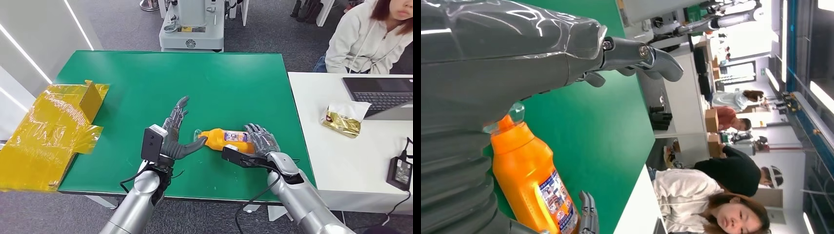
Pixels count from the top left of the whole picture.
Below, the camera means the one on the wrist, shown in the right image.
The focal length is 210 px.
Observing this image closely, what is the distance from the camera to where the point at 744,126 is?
2424 mm

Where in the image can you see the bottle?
(530, 180)
